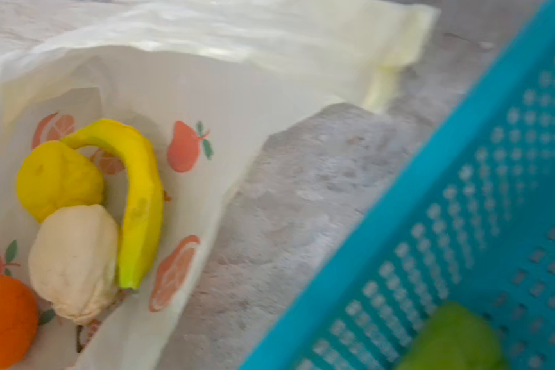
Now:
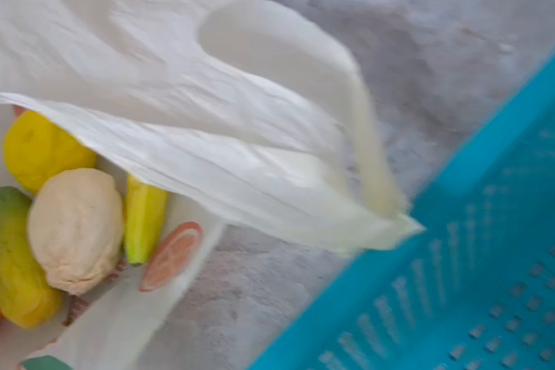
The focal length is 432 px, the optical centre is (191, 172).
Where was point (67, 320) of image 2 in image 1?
[78, 347]
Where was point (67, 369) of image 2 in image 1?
out of view
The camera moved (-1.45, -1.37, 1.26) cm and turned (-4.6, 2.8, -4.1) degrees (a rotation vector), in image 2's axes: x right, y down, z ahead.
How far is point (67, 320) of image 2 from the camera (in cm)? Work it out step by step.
Match in image 1: (78, 347)
Lens distortion: small, but non-square pixels can throw off triangulation
Depth by eye ≈ 31.4 cm
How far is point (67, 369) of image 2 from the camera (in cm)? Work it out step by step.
Match in image 1: out of view, so can't triangulate
Depth by eye ≈ 25.7 cm
